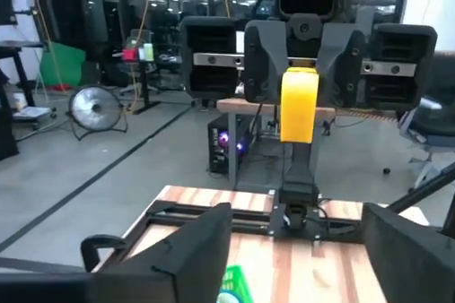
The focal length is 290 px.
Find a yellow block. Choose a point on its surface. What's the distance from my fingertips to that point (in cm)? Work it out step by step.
Where the fingertips would meet: at (298, 214), depth ≈ 11.0 cm
Yellow block: at (299, 106), depth ≈ 14.4 cm
Forward = object depth − fingertip depth = 14.4 − 11.0 = 3.4 cm
Right of the fingertips ≈ 0.3 cm
Down from the fingertips ≈ -4.8 cm
Distance = √(forward² + right² + down²) = √(3.4² + 0.3² + (-4.8)²) = 5.9 cm
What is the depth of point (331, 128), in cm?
399.7
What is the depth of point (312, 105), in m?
0.143
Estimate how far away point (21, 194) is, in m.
2.359
